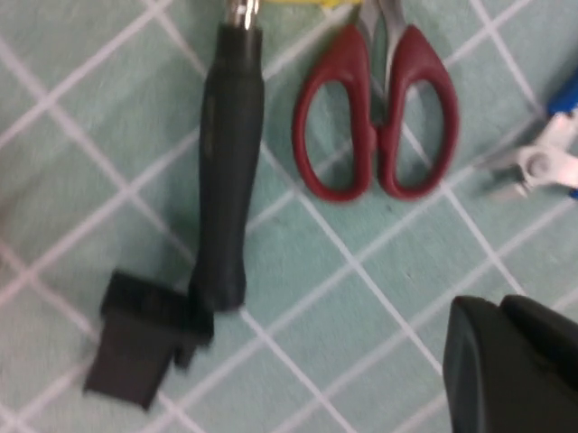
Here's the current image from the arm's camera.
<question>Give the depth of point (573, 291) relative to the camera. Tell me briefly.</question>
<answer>Around 9.6 in.</answer>
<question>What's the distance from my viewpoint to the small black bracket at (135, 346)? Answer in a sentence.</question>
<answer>It's about 7.7 in away.</answer>
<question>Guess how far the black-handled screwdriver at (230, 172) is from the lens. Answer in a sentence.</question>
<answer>I'd say 7.4 in.</answer>
